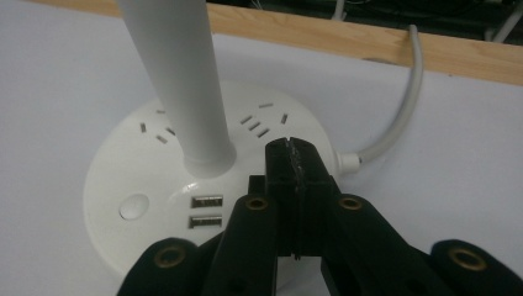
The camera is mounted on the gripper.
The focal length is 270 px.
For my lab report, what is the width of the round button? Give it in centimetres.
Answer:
1.2
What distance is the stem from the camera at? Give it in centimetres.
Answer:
8.0
